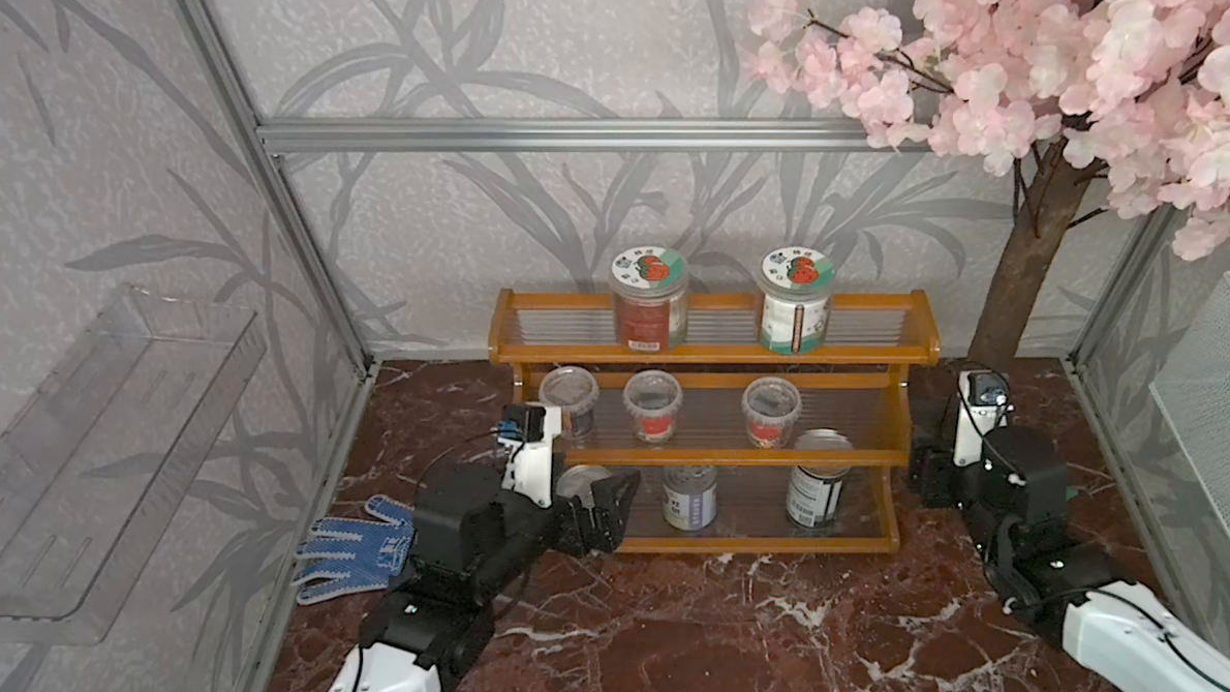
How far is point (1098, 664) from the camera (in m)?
0.560
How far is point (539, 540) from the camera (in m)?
0.678
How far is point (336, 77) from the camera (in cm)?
92.4
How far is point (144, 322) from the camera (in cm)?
79.3
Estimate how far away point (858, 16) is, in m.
0.601
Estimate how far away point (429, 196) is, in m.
1.050
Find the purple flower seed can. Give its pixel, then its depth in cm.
(690, 497), 95.7 cm
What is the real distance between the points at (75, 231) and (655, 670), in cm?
73.9
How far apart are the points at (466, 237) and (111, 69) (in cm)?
43.8
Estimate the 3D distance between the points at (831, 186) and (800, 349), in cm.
34.4
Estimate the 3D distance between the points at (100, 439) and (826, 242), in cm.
90.7
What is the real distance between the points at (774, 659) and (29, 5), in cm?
96.8
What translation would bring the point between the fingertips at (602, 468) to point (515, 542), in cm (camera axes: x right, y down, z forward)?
-6.2, 5.7, -12.0
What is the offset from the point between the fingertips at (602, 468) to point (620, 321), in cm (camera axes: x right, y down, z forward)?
1.6, -15.5, 3.2
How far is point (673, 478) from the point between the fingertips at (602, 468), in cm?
19.7
